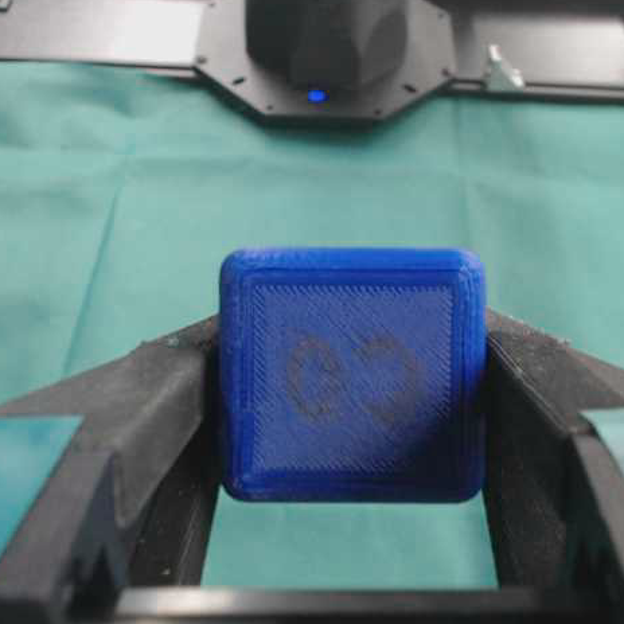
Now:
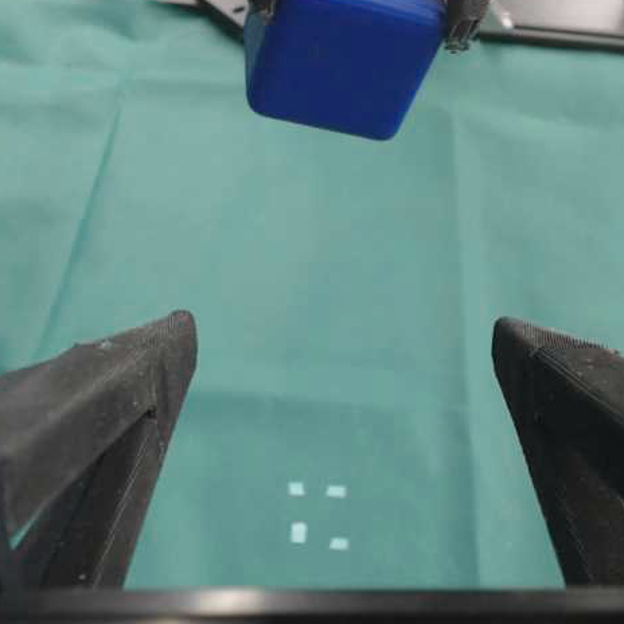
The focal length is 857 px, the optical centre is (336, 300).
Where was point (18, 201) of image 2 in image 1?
[13, 295]
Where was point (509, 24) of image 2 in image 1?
[519, 82]
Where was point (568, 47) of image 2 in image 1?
[581, 103]
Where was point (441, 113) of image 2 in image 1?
[452, 180]
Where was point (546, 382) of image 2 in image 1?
on the gripper
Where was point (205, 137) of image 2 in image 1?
[206, 218]
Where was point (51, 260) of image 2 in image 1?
[48, 358]
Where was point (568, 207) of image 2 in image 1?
[590, 276]
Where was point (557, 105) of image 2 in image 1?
[573, 165]
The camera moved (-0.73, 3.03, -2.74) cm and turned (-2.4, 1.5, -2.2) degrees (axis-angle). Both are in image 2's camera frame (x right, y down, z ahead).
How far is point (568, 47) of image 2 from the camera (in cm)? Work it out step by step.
Same point in image 1: (581, 103)
Lens distortion: small
Corrected for the turn = (581, 103) rotated by (2.4, -1.5, 2.2) degrees = (567, 76)
Disparity in y = 76 − 47 = 29 px
Pixels from centre = 76 − 300 = -224 px
Depth = (focal length × move down − pixels from centre × move ahead) ÷ disparity = (857 × 3.03 − (-224) × (-2.74)) ÷ 29 = (2596.71 − 613.76) ÷ 29 = 1982.95 ÷ 29 = 68.4 cm
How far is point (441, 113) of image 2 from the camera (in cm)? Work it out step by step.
Same point in image 1: (452, 180)
Lens distortion: small
Corrected for the turn = (452, 180) rotated by (2.4, -1.5, 2.2) degrees = (435, 148)
Disparity in y = 148 − 113 = 35 px
Pixels from centre = 148 − 300 = -152 px
Depth = (focal length × move down − pixels from centre × move ahead) ÷ disparity = (857 × 3.03 − (-152) × (-2.74)) ÷ 35 = (2596.71 − 416.48) ÷ 35 = 2180.23 ÷ 35 = 62.3 cm
